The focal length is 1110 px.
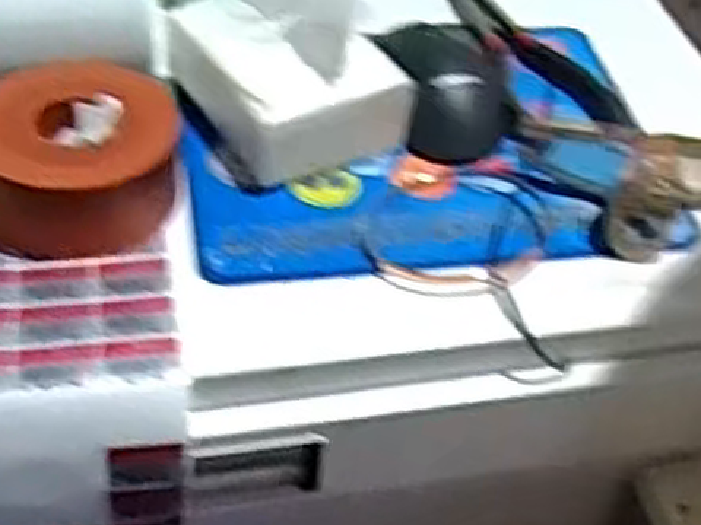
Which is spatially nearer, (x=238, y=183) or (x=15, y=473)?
(x=15, y=473)

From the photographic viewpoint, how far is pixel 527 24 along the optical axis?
0.717m

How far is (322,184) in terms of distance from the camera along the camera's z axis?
588 mm

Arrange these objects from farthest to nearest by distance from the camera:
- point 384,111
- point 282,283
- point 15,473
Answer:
1. point 384,111
2. point 282,283
3. point 15,473

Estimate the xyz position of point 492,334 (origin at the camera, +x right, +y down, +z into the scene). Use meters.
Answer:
(0.066, 0.034, 0.518)

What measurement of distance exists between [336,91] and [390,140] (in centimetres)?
4.6

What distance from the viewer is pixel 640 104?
665 millimetres

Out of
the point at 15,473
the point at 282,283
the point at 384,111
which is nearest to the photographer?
the point at 15,473

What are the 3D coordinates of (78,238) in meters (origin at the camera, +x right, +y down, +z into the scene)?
(-0.134, -0.012, 0.545)

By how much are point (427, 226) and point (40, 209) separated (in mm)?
192

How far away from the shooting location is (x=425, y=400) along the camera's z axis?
1.726 ft

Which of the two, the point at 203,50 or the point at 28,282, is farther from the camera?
the point at 203,50

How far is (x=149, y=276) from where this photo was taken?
0.534 m

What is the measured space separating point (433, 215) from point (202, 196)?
12.0 cm

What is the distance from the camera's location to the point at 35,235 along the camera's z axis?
1.769 ft

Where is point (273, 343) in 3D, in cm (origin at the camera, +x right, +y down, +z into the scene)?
(-3.5, 3.7, 50.8)

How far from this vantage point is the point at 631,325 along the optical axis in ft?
1.766

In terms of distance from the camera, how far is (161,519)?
20.65 inches

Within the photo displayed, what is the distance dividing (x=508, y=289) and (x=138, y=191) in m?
0.195

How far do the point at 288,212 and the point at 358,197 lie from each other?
39mm

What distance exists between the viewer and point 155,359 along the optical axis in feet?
1.622

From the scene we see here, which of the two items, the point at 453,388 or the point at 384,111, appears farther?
the point at 384,111

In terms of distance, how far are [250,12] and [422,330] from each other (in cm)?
20.8
